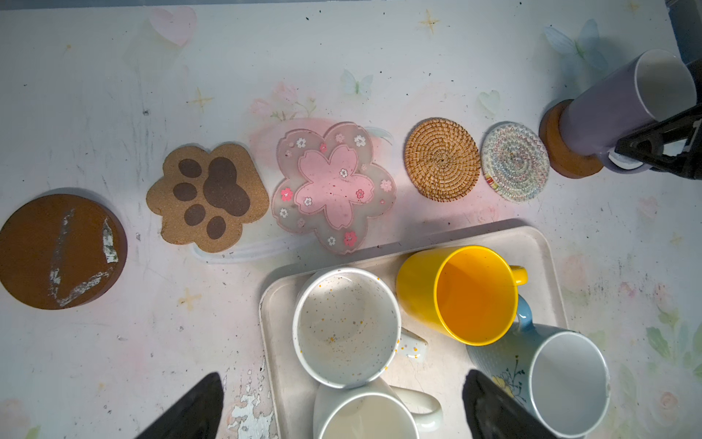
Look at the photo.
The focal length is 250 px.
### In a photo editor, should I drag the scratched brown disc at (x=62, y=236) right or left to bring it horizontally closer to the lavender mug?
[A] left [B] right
[B] right

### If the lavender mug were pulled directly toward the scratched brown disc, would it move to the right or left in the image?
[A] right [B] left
[B] left

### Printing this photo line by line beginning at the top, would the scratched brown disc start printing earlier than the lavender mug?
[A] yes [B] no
[B] no

